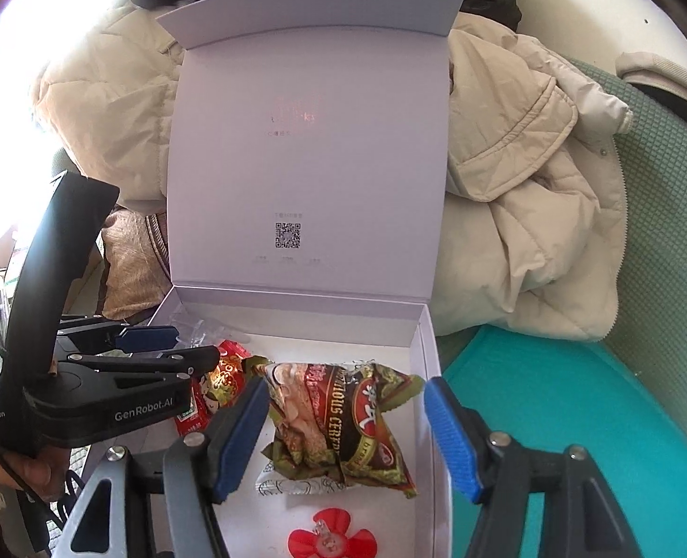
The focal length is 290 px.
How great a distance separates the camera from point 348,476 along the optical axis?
0.369ft

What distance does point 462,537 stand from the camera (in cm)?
12.6

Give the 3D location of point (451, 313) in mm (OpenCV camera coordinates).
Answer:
(93, 29, 236)

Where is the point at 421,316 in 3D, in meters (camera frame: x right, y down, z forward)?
(0.062, 0.029, 0.222)

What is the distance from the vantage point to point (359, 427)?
0.374 feet

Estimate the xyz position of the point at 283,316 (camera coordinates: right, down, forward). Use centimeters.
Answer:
(-5.1, 3.1, 24.1)

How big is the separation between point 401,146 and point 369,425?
179 mm

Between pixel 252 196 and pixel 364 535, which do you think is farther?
pixel 252 196

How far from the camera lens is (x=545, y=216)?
0.208 m

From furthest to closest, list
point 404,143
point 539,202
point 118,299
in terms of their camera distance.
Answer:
point 118,299
point 539,202
point 404,143

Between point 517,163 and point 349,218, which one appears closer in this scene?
point 349,218

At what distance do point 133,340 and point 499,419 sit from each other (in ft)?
0.957

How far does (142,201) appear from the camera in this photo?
21.3cm

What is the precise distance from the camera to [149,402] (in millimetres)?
93

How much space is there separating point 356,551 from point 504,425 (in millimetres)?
156

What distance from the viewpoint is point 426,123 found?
18.4cm

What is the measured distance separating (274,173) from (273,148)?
0.020 metres

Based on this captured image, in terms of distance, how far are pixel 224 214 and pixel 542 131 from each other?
0.310m

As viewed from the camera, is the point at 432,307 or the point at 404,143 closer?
the point at 404,143

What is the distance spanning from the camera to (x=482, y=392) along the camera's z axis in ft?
0.717

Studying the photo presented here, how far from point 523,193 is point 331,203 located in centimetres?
17.9

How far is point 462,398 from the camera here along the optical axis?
0.215 meters

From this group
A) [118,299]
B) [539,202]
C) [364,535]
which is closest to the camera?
[364,535]
